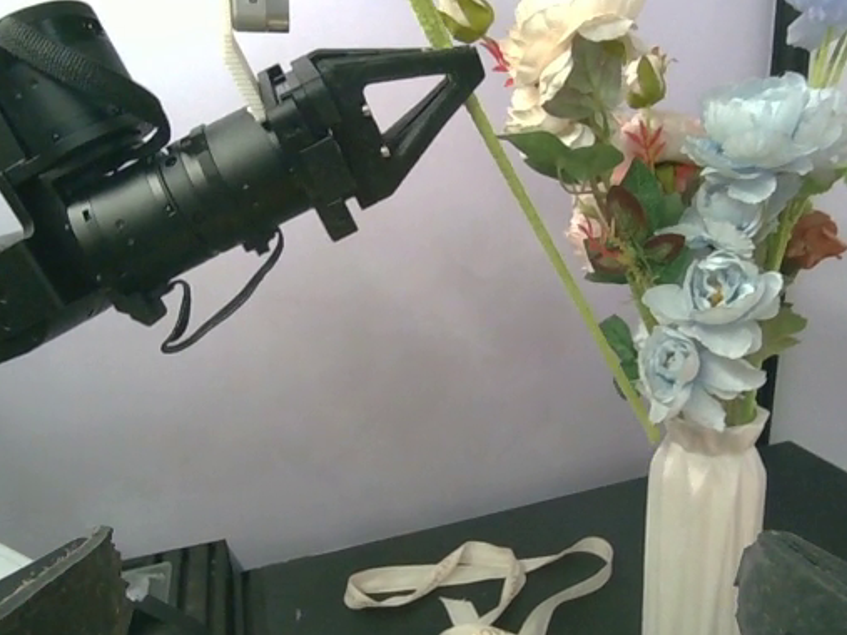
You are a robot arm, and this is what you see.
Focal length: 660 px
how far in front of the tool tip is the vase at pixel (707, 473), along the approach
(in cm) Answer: around 29.0 centimetres
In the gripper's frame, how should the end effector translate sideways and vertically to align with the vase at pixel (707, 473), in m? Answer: right: 0.192 metres, down: 0.201 metres
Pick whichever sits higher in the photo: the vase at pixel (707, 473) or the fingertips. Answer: the vase at pixel (707, 473)
